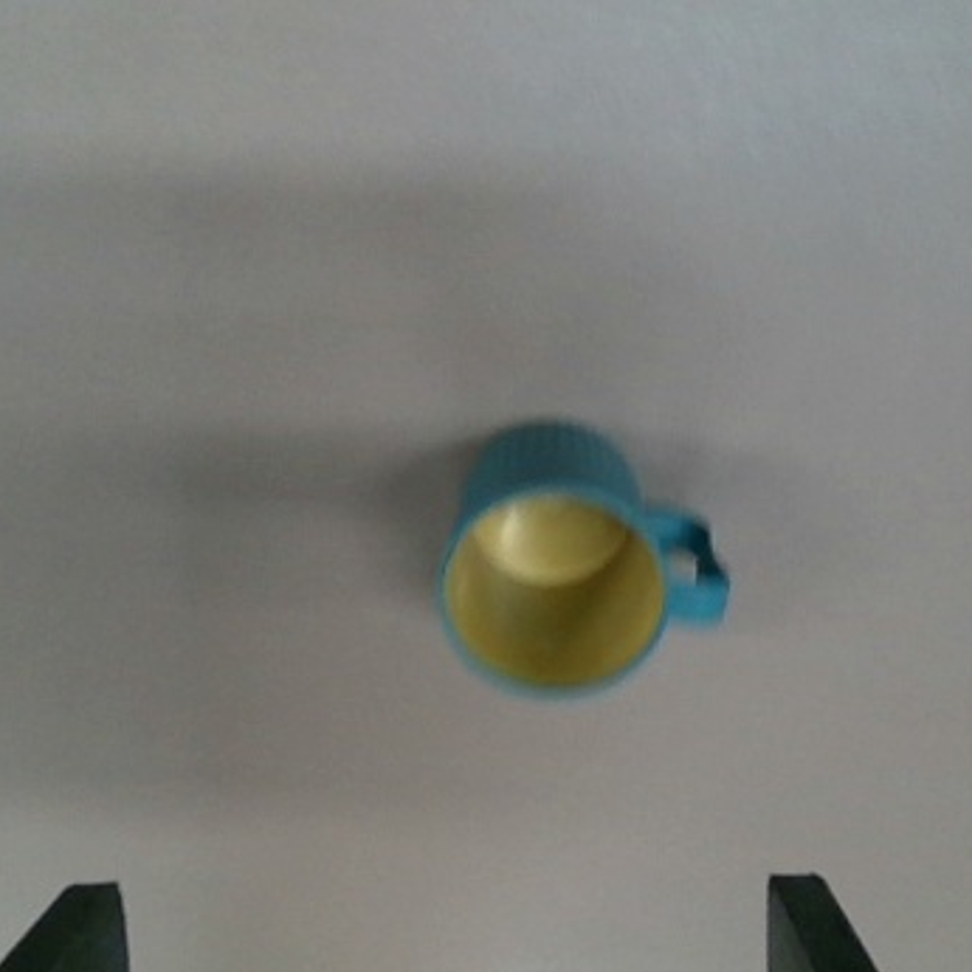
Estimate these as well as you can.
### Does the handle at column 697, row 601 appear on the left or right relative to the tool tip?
Easy: right.

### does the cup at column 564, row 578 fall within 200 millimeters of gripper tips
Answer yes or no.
no

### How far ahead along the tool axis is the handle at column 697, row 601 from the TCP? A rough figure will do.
That'd be 27 centimeters.

